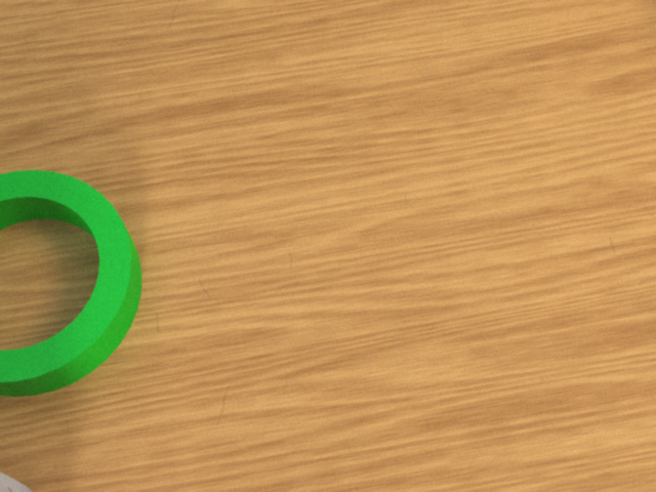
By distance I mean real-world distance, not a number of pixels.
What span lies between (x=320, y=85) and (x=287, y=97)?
1.9cm

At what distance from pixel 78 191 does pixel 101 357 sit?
0.080 meters

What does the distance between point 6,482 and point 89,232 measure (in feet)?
0.440

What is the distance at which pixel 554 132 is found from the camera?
46.2cm

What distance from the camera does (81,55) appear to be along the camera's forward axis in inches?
19.20

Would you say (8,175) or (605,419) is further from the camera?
(8,175)

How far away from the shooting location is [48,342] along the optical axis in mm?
395

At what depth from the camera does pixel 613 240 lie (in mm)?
436

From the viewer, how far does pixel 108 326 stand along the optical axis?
398 mm

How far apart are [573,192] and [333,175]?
12.0 centimetres

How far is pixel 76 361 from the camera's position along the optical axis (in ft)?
1.296

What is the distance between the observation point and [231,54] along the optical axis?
1.595ft

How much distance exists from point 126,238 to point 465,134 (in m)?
0.179

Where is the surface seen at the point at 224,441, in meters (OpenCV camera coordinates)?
(-0.046, 0.087, 0.400)

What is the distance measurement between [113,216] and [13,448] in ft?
0.371

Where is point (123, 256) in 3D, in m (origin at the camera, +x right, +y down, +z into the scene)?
(-0.094, 0.005, 0.411)

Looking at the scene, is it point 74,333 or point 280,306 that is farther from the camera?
point 280,306

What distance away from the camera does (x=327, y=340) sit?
1.372 feet

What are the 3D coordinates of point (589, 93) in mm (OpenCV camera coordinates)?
(138, -80, 471)

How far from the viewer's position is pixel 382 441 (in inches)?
15.68
